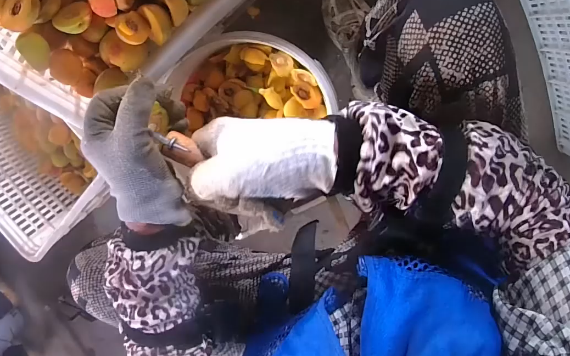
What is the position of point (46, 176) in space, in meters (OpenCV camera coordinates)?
(-0.614, 0.008, 0.721)

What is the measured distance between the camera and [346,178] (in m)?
0.252

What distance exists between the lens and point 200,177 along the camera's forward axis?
25.0cm

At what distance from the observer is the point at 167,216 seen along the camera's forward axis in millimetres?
266

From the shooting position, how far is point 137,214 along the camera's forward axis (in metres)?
0.255

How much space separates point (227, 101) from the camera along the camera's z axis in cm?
51.3

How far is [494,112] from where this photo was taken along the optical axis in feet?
0.789

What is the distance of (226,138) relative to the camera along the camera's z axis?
0.247 m

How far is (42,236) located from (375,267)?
70.4 cm

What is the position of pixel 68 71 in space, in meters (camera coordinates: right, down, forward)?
(-0.267, -0.132, 0.343)

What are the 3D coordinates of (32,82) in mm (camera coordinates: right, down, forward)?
(-286, -108, 296)

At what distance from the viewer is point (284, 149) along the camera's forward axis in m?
0.232

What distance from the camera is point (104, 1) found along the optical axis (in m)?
0.302
